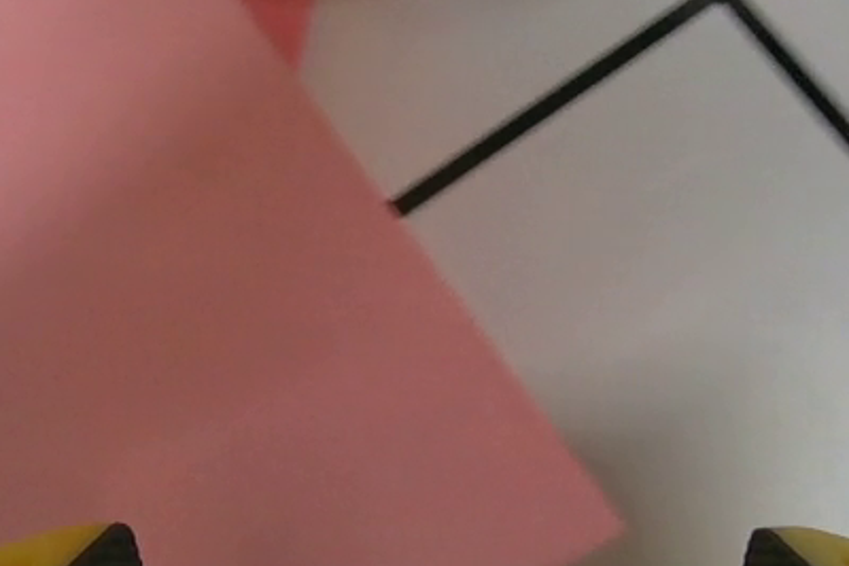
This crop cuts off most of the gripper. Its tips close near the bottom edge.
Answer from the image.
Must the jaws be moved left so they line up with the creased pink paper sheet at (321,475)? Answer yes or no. yes
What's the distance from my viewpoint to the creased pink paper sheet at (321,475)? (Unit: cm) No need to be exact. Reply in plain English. 13cm or so.
